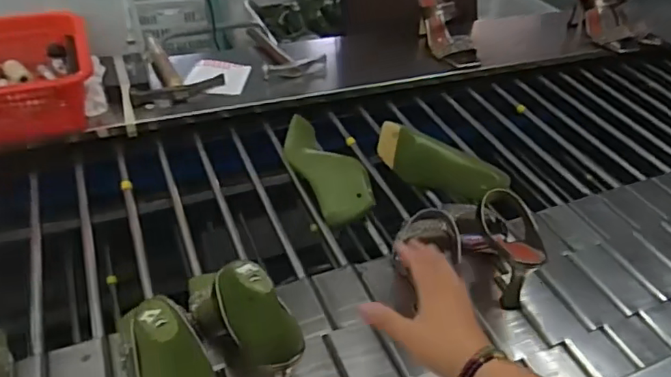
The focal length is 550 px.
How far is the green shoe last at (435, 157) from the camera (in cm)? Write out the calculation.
Edge pixels: (380, 130), (509, 188)
Real size ~ 23.3 cm
Size in the image = sqrt((509 - 380)**2 + (188 - 130)**2) = 141 px
Depth = focal length * real size / size in the image = 550 * 23.3 / 141 = 90.9 cm
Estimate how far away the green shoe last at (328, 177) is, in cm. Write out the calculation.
Edge pixels: (294, 114), (361, 219)
Real size ~ 20.0 cm
Size in the image = sqrt((361 - 294)**2 + (219 - 114)**2) = 125 px
Depth = focal length * real size / size in the image = 550 * 20.0 / 125 = 88.0 cm
